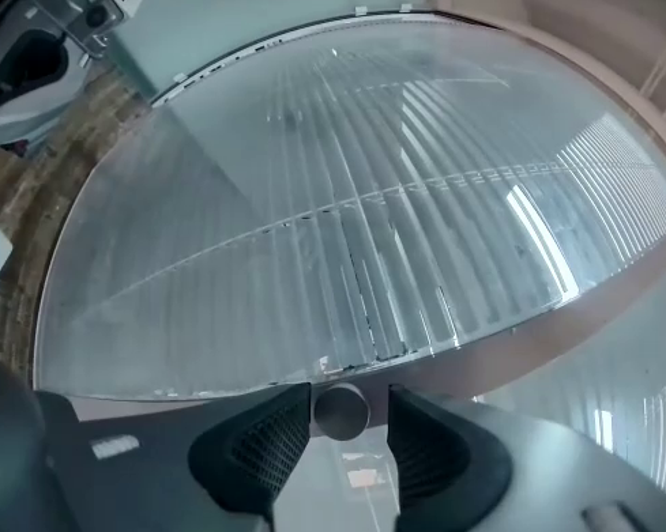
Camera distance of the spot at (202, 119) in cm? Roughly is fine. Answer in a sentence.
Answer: The depth is 48 centimeters.
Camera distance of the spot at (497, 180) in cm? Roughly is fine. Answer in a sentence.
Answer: The depth is 19 centimeters.
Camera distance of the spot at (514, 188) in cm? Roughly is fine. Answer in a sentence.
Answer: The depth is 18 centimeters.
